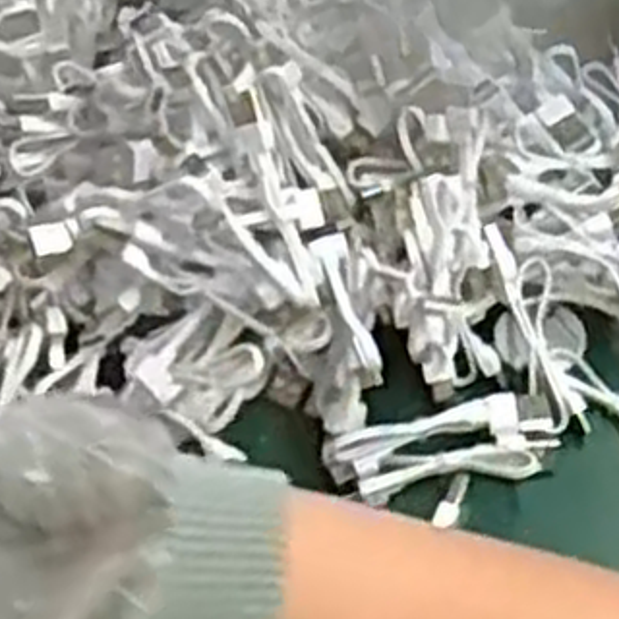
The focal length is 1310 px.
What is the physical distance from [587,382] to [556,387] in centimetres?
2.1

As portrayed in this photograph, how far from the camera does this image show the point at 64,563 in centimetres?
30.8

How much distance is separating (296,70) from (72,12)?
0.127 meters

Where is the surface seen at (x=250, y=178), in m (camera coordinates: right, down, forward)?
(-0.021, -0.047, 0.470)

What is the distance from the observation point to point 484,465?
1.492ft

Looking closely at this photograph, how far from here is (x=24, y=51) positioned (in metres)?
0.514

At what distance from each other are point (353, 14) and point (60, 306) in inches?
5.73

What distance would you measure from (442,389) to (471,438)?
26mm

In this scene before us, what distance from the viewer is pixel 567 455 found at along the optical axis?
0.462 metres

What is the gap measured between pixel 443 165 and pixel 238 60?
8.3cm

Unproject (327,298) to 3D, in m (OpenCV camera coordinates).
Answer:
(0.007, -0.004, 0.466)

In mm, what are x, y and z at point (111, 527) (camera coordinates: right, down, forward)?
(-43, 48, 306)

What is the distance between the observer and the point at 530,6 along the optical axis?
58.7 cm

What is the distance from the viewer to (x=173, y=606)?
30.8 centimetres

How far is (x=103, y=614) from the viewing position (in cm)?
30.9

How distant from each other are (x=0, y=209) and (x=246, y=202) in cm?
8.4

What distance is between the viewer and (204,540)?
0.320 m

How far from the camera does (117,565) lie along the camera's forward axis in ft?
0.995
